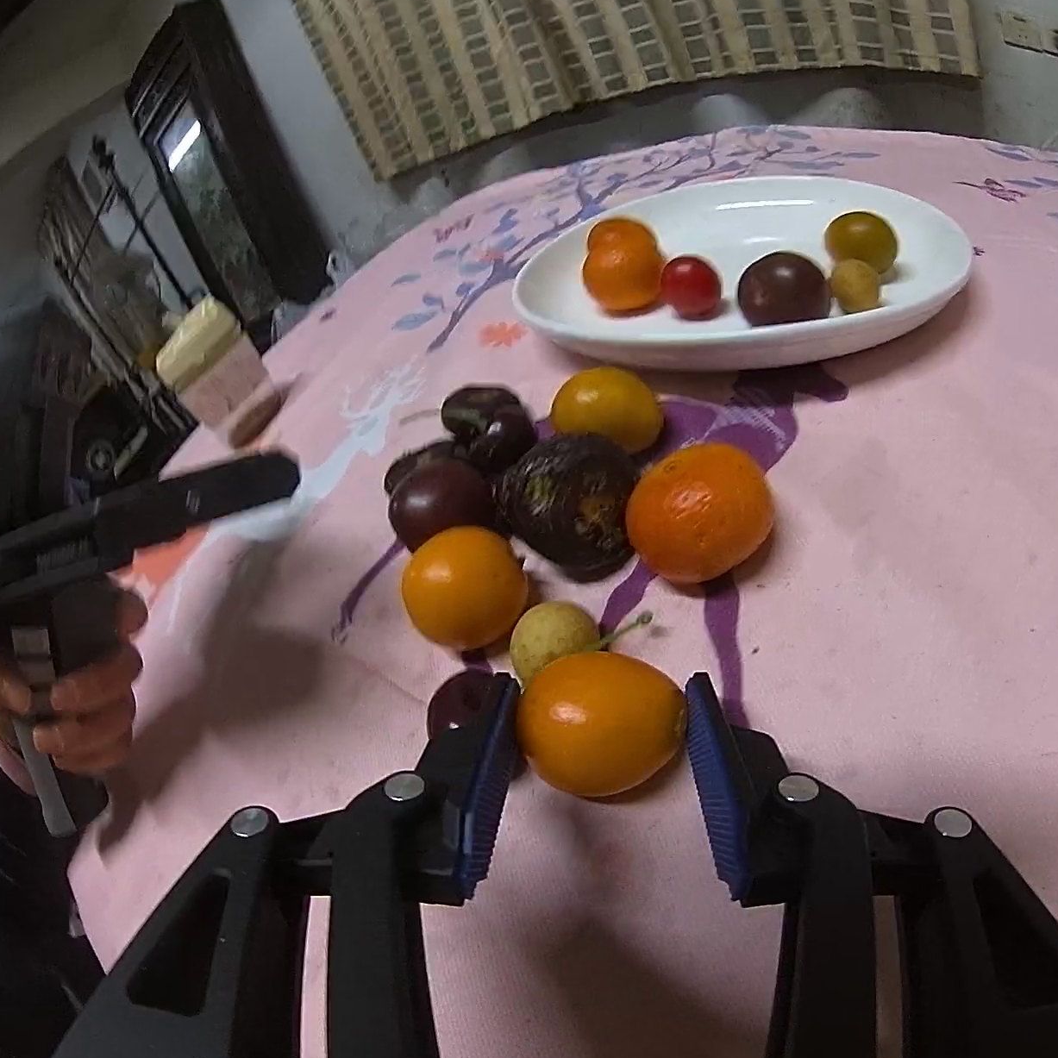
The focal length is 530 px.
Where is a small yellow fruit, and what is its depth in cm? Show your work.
Pixel: (554, 640)
Edges: (508, 656), (591, 616)
Size in pixels = √((591 - 508)² + (656 - 616)²) = 92 px
Actual size ≈ 2.5 cm
Distance from the camera = focal length × actual size / size in pixels = 530 × 2.5 / 92 = 14.4 cm
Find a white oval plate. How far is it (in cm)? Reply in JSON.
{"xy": [773, 220], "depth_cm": 29.4}
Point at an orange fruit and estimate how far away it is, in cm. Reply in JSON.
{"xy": [601, 723], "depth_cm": 10.5}
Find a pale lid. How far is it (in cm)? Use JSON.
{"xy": [199, 341], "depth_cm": 30.0}
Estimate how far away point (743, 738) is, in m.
0.093
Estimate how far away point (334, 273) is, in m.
1.129
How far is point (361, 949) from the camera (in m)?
0.044
